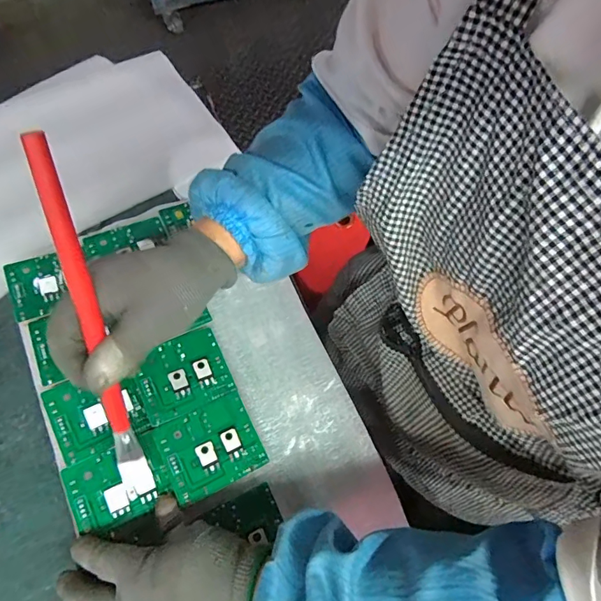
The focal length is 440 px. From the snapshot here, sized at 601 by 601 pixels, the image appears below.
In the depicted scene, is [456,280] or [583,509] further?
[583,509]

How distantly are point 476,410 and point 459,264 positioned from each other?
0.143 meters

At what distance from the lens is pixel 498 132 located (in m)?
0.203

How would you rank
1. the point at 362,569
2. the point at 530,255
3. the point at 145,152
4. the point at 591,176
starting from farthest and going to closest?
the point at 145,152
the point at 362,569
the point at 530,255
the point at 591,176

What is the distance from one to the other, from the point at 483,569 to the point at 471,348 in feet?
0.392

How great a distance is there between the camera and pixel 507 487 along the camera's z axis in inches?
14.60

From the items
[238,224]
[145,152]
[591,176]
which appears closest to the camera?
[591,176]

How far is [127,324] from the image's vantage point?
0.282m

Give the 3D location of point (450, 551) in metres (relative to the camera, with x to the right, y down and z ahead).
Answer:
(0.086, 0.145, 0.257)

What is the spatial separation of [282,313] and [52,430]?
237 millimetres

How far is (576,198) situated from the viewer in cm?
17.3

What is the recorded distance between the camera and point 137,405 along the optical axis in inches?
16.24

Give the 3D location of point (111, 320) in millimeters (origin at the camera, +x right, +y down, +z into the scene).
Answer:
(-125, 13, 288)

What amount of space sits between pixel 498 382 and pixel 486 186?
112mm

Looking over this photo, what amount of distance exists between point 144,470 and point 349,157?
0.308 meters

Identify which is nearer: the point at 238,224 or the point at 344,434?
the point at 238,224

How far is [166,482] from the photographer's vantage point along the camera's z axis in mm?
392

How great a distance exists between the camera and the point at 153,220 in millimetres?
491

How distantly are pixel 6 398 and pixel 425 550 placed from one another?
43.1cm

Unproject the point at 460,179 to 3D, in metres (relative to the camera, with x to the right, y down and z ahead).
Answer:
(0.081, -0.062, 0.228)

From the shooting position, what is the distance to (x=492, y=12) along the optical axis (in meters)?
0.187

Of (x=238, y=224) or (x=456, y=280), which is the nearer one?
(x=456, y=280)

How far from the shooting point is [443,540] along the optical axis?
276 mm
